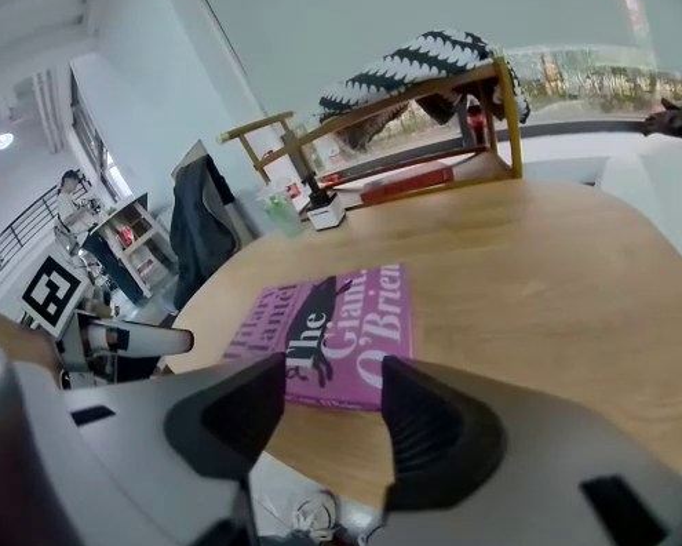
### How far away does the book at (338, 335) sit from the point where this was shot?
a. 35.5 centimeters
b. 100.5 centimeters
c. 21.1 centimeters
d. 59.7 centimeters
c

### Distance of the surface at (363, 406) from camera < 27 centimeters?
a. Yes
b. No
a

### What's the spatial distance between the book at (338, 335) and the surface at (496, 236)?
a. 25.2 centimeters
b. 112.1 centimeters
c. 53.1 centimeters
a

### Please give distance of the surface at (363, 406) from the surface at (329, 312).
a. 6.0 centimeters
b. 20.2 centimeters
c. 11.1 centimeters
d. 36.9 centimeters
c

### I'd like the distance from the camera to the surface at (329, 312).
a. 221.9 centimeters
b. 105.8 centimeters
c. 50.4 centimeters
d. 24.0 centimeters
d

